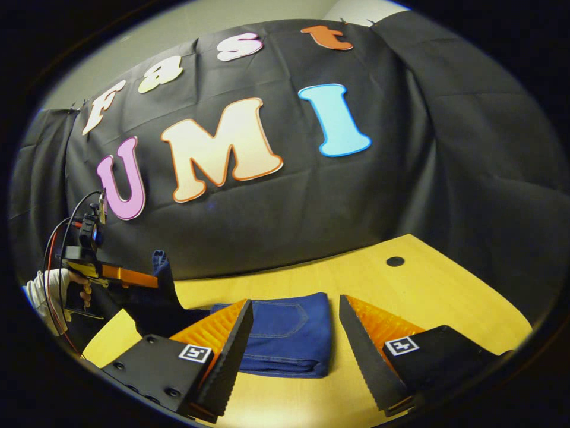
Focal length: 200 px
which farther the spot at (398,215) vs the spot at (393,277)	The spot at (398,215).
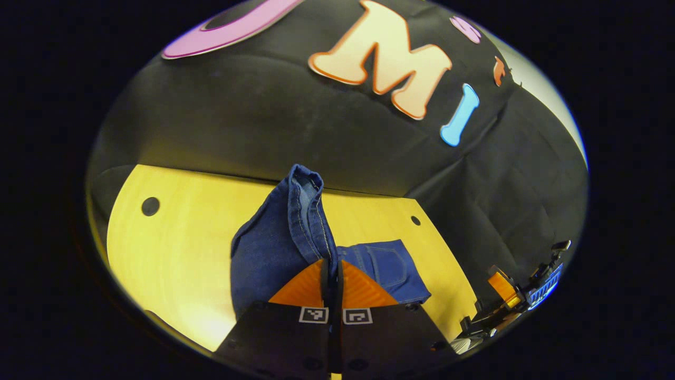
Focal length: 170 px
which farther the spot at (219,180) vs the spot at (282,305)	The spot at (219,180).
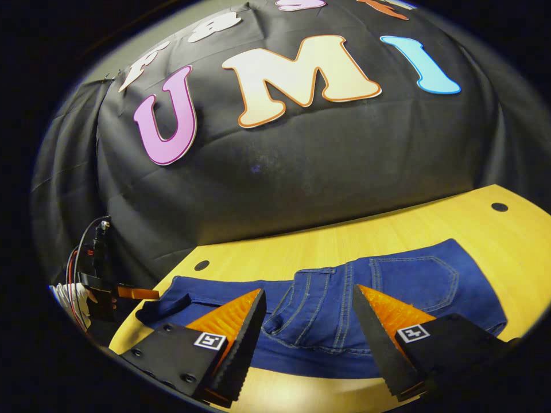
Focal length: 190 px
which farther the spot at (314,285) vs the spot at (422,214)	The spot at (422,214).
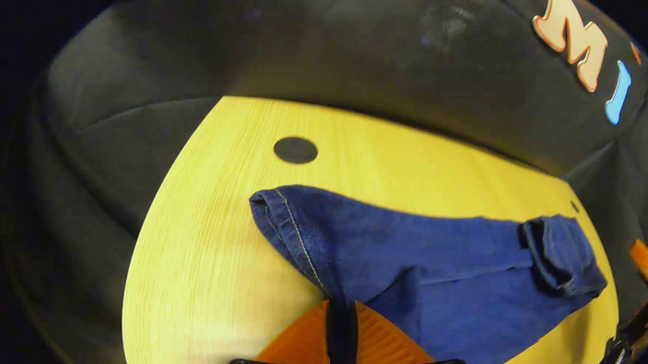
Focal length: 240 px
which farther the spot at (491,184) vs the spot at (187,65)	The spot at (491,184).
